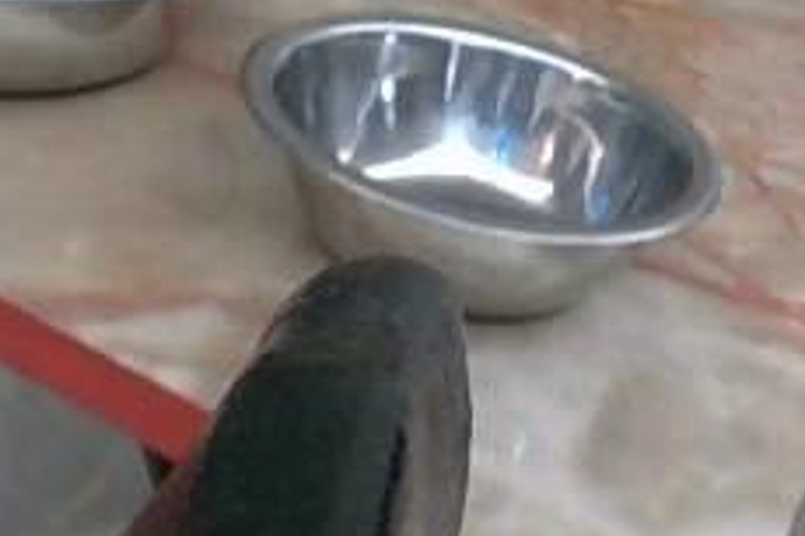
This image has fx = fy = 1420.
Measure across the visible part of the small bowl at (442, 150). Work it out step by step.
Real size ≈ 10.7 cm
Endpoints: (247, 68), (657, 241)
Size in pixels = √((657 − 247)² + (241 − 68)²) = 445 px
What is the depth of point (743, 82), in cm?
52.4
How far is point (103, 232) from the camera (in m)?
0.340
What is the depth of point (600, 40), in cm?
52.7
